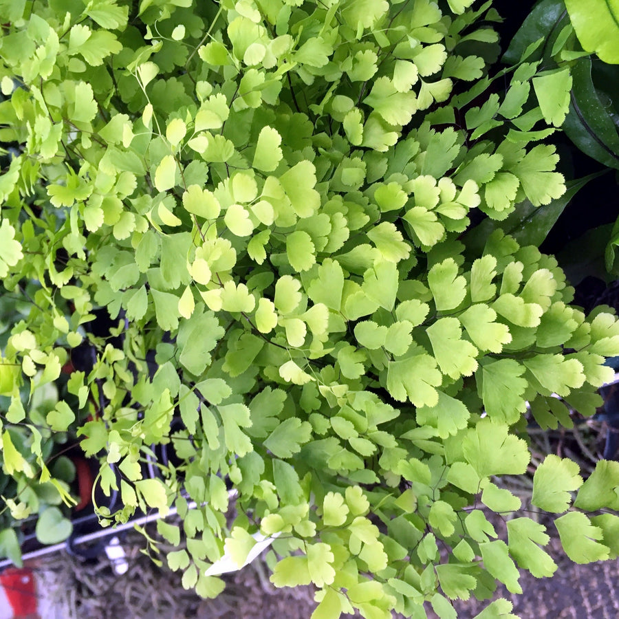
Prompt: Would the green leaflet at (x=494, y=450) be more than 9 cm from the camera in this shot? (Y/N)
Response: Y

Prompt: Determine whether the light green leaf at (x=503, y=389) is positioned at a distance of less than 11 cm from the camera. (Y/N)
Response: N

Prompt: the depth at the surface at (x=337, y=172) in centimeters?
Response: 24

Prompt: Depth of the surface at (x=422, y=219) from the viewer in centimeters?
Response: 23

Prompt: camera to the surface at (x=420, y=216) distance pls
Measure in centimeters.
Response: 23

